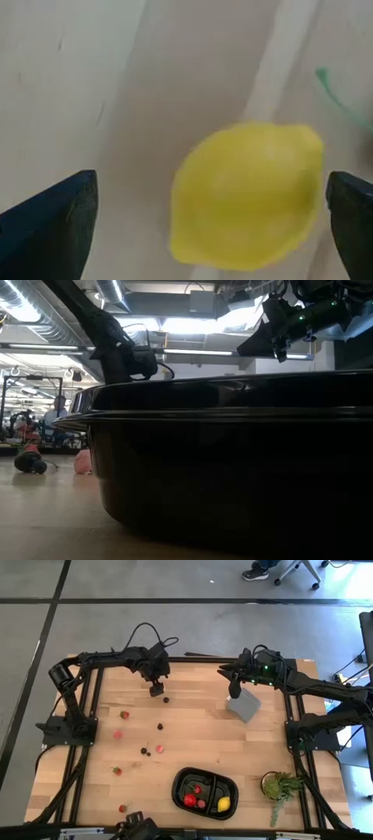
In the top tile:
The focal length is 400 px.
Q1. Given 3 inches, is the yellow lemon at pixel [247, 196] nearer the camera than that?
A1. No

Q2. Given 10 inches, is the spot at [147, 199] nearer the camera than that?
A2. Yes

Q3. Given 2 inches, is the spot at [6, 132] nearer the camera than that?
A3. No

